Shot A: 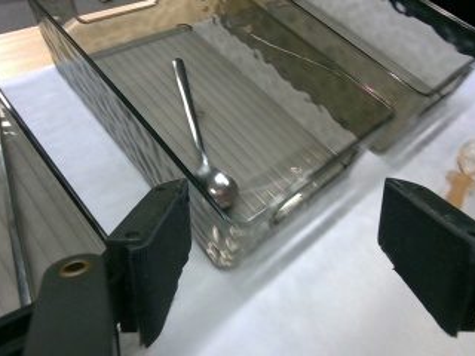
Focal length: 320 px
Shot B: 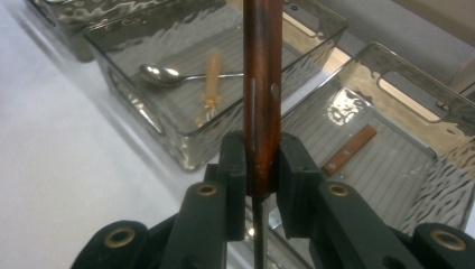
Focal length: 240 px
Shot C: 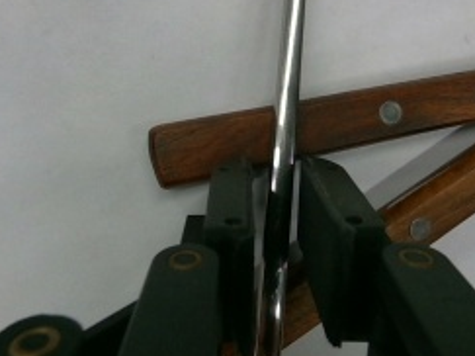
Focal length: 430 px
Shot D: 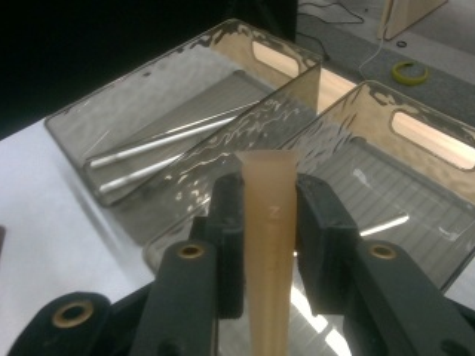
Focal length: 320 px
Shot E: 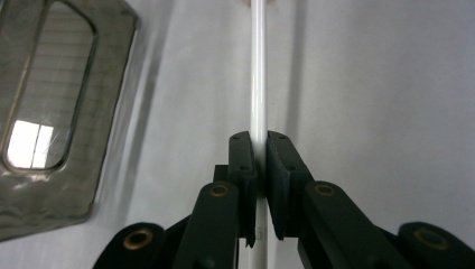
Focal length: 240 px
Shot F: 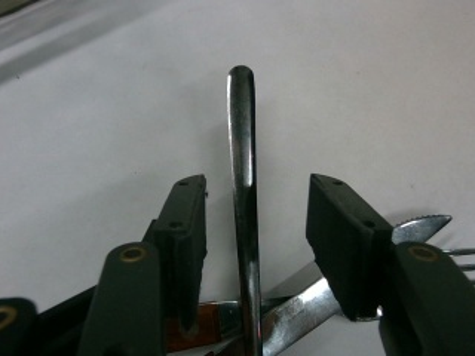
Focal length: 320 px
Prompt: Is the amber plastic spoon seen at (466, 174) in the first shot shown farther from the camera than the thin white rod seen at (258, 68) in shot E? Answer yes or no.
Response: yes

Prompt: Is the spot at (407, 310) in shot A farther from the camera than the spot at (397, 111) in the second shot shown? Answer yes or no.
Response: no

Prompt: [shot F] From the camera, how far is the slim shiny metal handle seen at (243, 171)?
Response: 11.4 cm

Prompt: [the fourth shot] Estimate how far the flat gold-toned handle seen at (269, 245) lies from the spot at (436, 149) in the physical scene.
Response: 27.5 cm

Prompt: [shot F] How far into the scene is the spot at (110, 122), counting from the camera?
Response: 12.7 cm

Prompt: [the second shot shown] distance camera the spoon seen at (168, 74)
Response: 28.6 cm

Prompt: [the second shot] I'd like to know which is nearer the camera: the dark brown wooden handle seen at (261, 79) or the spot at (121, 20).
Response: the dark brown wooden handle seen at (261, 79)

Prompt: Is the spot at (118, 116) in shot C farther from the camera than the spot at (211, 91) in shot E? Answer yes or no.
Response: no

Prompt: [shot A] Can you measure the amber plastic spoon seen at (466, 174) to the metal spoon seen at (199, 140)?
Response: 24.9 cm

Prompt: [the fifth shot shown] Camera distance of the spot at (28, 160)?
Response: 11.1 cm

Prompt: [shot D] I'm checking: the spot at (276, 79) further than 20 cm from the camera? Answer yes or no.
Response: yes

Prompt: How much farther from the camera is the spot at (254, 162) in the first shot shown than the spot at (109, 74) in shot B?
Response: 3.9 cm

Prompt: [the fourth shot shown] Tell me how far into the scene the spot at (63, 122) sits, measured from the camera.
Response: 34.1 cm

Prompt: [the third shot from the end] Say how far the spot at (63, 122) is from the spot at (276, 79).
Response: 26.0 cm

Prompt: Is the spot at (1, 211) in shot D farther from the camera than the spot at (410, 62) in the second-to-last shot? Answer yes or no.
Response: yes

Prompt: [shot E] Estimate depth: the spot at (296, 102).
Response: 14.1 cm

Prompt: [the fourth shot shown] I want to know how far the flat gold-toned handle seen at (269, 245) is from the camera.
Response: 8.7 cm

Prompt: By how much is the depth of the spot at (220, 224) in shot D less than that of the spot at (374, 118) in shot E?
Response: 6.4 cm

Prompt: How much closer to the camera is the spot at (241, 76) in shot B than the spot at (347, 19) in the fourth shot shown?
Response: 147.5 cm

